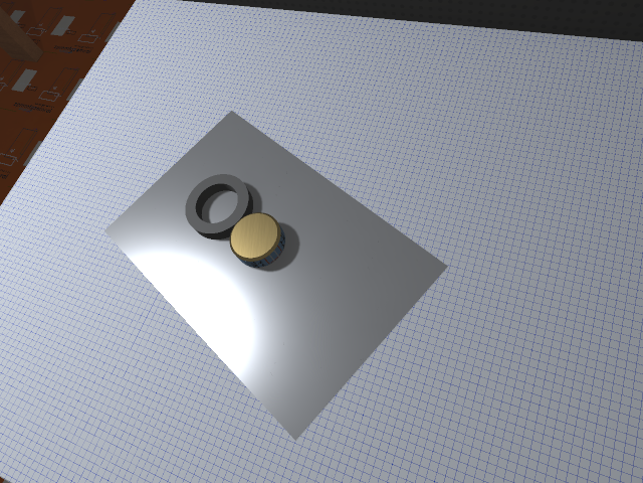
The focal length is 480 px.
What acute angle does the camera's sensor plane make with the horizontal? 28 degrees
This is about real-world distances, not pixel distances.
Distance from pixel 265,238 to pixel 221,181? 6.0 inches
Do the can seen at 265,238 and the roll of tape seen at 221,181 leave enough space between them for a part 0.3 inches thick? no
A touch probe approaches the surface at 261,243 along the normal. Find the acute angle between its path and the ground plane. 90 degrees
